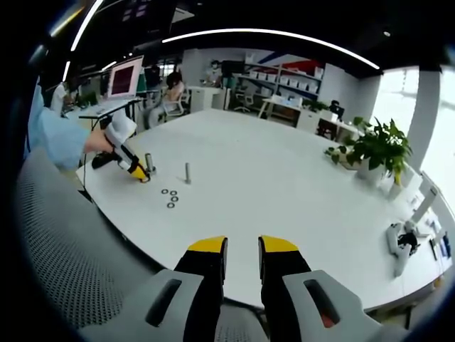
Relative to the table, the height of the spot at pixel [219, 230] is 0 cm.
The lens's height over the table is 27 cm.
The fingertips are 16 cm off the table.
